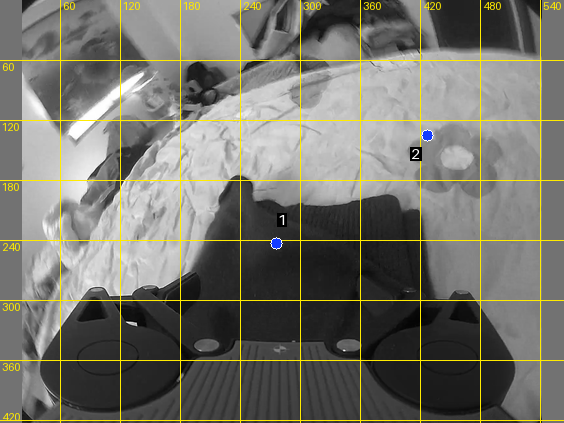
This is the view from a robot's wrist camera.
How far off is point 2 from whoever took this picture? 20.7 cm
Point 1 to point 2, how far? 18.9 cm
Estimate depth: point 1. 18.7 cm
